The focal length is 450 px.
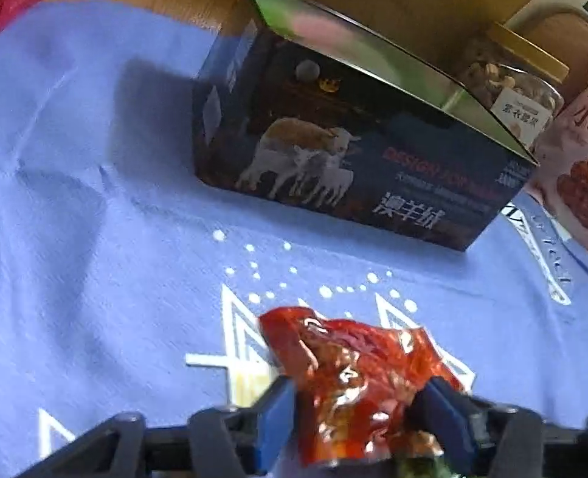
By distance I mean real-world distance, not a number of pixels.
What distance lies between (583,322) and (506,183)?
16.3 cm

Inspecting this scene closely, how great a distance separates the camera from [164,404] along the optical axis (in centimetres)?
13.7

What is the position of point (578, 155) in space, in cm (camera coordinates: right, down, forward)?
(32.3, -10.4, 44.3)

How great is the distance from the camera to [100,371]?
13.3 centimetres

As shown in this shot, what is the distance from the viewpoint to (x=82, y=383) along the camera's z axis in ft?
0.418

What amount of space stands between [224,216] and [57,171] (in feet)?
0.267

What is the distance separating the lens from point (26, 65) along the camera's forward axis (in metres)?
0.213

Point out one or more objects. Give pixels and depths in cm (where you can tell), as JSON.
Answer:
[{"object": "blue cloth", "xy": [22, 230], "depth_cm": 15.0}, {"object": "red packet", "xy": [357, 388], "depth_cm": 14.0}, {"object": "dark box", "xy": [357, 157], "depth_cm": 23.2}, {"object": "clear nut jar", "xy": [518, 87]}]

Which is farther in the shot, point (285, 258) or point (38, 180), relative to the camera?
point (285, 258)

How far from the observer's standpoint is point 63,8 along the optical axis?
10.96 inches

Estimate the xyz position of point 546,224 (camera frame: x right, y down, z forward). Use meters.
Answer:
(0.263, -0.020, 0.425)

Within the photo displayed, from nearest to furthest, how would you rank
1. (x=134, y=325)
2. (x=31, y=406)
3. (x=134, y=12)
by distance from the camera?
(x=31, y=406) < (x=134, y=325) < (x=134, y=12)

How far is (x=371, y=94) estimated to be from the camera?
0.681 ft

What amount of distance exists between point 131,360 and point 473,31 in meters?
0.444

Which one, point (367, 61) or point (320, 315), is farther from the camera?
point (367, 61)

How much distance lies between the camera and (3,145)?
172mm

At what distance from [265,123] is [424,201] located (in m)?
0.114

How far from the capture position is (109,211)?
6.96 inches
